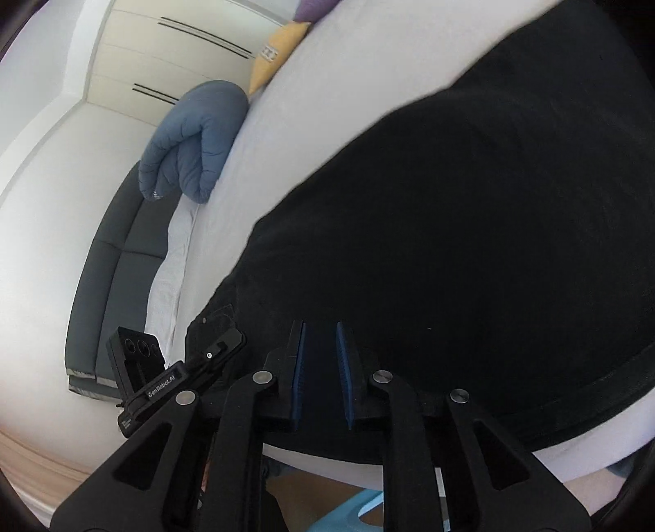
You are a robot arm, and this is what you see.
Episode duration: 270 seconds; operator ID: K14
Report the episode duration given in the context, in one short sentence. The episode duration is 270 seconds.
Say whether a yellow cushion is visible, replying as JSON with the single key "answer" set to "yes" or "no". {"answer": "yes"}
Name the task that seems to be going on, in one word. Folding
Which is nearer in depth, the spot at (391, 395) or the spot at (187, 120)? The spot at (391, 395).
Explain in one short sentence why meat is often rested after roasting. Resting helps the meat hold on to its juices when it is cut.
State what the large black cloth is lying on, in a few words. On the bed
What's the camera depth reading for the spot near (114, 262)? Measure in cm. 139.3 cm.
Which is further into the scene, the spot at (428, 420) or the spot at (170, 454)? The spot at (428, 420).
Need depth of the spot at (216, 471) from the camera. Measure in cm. 3.8 cm.
